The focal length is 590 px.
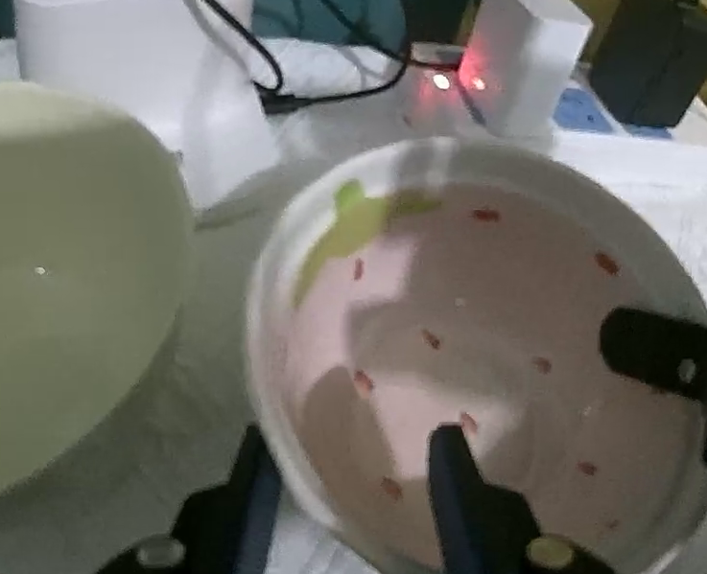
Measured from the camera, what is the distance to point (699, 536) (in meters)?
0.164

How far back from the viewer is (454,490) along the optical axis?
9.7 cm

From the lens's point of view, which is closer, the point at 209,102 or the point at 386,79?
the point at 209,102

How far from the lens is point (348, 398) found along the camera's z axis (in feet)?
0.532

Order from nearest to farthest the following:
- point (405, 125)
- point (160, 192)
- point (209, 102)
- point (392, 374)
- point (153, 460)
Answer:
point (160, 192), point (153, 460), point (392, 374), point (209, 102), point (405, 125)

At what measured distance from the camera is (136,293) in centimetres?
15.0

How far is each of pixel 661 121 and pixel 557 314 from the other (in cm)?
15.3

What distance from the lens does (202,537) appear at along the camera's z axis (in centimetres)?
8.4

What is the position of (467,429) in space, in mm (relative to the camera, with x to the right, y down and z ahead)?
(33, 42, 166)

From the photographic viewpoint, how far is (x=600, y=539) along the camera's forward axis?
0.407 feet

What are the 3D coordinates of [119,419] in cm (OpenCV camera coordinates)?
(-4.1, 2.3, 9.7)

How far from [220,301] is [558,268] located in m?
0.105

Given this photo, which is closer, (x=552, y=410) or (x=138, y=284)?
(x=138, y=284)

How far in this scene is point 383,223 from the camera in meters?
0.162

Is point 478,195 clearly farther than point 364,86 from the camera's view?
No

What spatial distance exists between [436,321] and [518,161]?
0.179 feet

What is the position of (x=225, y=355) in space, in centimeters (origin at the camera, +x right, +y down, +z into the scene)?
(-3.8, 2.0, 17.4)

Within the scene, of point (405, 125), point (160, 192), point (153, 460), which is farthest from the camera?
point (405, 125)

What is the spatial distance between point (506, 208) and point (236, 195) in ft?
0.323

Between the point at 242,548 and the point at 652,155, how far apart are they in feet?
0.860

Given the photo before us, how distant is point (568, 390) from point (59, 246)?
15.8 cm

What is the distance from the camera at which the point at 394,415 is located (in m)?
0.166

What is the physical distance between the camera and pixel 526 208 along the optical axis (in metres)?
0.166
